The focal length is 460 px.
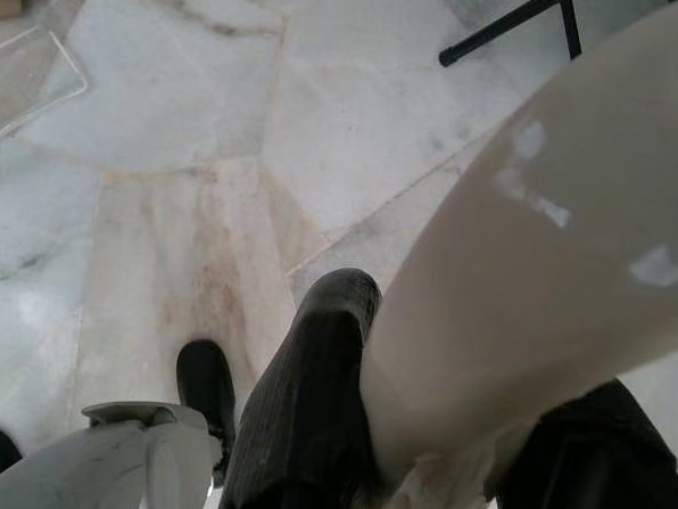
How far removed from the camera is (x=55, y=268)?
2.101 ft

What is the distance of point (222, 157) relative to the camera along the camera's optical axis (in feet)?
2.251

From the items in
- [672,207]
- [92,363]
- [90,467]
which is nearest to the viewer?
[672,207]

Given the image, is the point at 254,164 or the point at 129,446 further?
the point at 254,164

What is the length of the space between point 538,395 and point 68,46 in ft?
2.635

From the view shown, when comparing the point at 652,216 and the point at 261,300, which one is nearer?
the point at 652,216

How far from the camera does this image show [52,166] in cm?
65.2

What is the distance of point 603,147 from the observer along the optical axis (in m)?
0.070

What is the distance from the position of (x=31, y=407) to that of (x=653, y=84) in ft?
2.496

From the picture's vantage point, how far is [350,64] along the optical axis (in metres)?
0.727

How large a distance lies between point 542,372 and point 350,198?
645 mm

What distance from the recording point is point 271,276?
0.682 m

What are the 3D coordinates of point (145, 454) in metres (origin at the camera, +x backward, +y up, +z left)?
(-0.272, -0.119, 0.116)

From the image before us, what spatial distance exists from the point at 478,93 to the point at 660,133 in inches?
29.73

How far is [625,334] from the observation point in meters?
0.070

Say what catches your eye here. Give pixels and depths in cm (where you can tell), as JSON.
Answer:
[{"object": "cream plastic handle", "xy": [564, 251], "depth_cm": 7.2}, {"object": "clear plastic sheet", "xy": [18, 85]}, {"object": "marble floor", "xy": [200, 158], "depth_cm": 68.1}]

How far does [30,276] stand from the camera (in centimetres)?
63.5

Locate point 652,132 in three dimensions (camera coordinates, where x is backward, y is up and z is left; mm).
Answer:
(-67, 18, -46)
